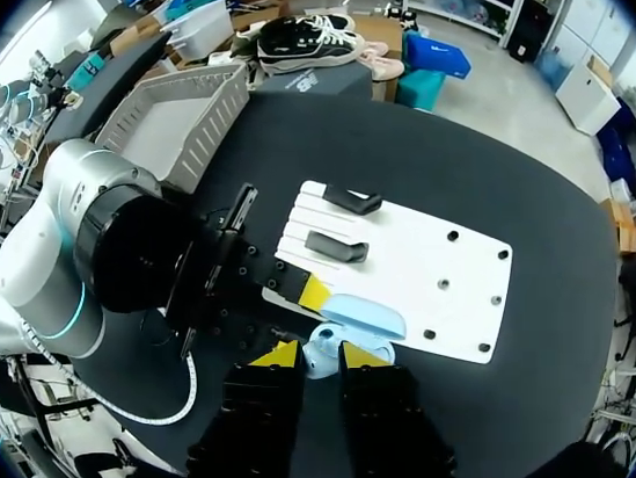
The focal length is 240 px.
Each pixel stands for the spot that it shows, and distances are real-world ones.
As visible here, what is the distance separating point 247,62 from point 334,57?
0.30m

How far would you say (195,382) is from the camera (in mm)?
261

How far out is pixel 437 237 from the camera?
27.2 centimetres

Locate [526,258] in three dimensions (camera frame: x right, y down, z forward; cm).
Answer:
(29.6, 2.3, 25.3)

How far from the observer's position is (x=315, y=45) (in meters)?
0.49

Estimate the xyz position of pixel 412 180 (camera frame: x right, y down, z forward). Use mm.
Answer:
(127, -80, 305)

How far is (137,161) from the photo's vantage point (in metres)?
0.40

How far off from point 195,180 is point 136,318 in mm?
244

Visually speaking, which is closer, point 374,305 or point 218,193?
point 374,305

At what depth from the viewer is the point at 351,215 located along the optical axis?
0.962 ft

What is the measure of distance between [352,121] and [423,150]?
0.12 meters

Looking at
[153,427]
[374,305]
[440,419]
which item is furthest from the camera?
[153,427]

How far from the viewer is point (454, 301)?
24.8cm

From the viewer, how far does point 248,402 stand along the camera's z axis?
6.9 cm

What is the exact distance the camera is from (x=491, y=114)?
1196 mm

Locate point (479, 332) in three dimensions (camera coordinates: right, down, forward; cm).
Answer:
(19.4, 11.0, 23.2)

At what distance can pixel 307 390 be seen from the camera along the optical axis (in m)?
0.25

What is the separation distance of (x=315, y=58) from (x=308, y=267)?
1.874ft

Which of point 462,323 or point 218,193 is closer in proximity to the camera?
point 462,323

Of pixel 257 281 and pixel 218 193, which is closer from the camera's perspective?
pixel 257 281

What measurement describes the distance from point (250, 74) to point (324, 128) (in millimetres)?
535

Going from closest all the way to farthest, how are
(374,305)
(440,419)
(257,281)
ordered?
1. (374,305)
2. (257,281)
3. (440,419)

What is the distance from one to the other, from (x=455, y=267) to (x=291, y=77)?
0.62m
